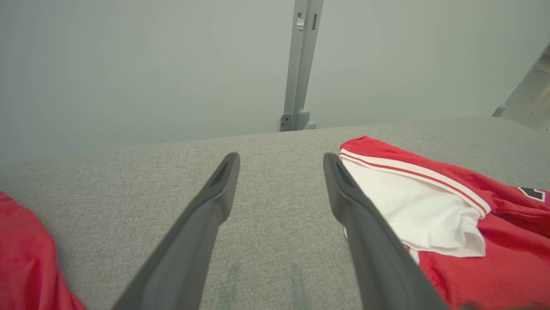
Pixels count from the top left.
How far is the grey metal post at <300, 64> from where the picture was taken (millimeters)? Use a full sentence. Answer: The grey metal post at <300, 64> appears at a camera distance of 563 millimeters.
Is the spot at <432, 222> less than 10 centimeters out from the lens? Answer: No.
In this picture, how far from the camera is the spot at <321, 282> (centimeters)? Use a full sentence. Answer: Measured from the camera, the spot at <321, 282> is 16 centimeters away.
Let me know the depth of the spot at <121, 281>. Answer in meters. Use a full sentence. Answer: From where the picture was taken, the spot at <121, 281> is about 0.15 meters away.
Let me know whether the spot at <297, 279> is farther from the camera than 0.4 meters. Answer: No.
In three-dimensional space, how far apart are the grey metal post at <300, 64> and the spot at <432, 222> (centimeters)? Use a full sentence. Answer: The real-world distance between the grey metal post at <300, 64> and the spot at <432, 222> is approximately 48 centimeters.
